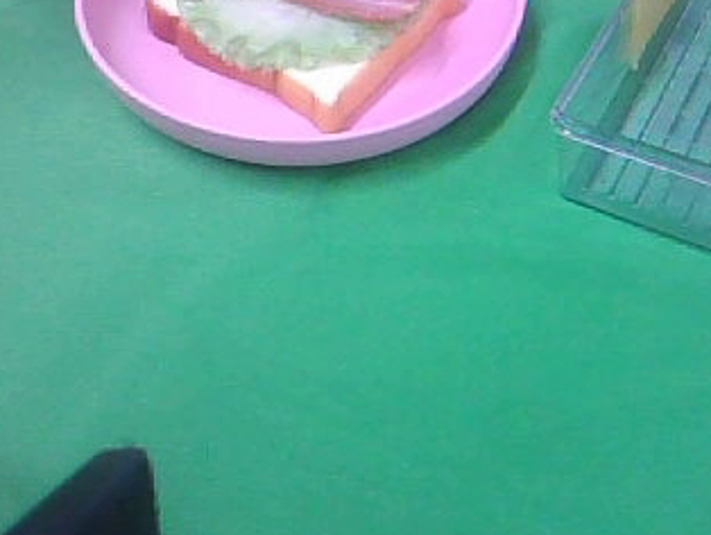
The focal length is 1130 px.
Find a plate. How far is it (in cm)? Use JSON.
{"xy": [218, 114], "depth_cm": 49.6}
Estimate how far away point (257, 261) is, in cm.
44.8
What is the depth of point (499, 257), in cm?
45.1
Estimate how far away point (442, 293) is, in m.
0.44
